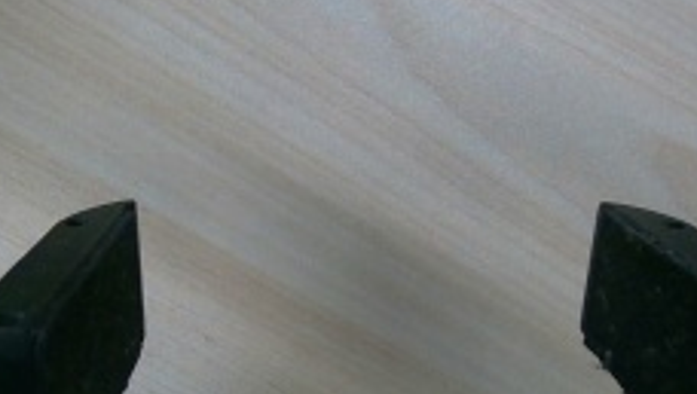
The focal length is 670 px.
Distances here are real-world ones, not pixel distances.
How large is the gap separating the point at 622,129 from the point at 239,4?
0.087 metres

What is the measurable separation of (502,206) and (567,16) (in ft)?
0.143

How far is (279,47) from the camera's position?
0.142 metres

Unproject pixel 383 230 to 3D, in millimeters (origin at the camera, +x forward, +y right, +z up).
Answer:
(144, 7, -7)

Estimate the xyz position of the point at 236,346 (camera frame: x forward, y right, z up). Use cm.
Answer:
(14.1, -2.4, -3.2)

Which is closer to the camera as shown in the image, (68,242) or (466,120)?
(68,242)

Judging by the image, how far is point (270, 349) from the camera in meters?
0.142

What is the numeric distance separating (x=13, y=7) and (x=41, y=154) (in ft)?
0.105

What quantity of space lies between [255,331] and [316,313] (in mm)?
14

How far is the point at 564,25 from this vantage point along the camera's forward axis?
14.8cm

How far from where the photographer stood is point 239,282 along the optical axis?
141 mm

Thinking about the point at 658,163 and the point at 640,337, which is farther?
the point at 658,163

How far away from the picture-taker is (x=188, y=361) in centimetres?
14.0

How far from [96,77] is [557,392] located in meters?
0.121

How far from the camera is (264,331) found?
0.142 m

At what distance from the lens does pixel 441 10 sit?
14.5 centimetres

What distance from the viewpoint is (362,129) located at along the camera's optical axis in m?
0.144

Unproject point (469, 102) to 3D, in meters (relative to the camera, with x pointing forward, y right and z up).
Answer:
(0.146, 0.026, 0.020)

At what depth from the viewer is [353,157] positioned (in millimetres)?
144
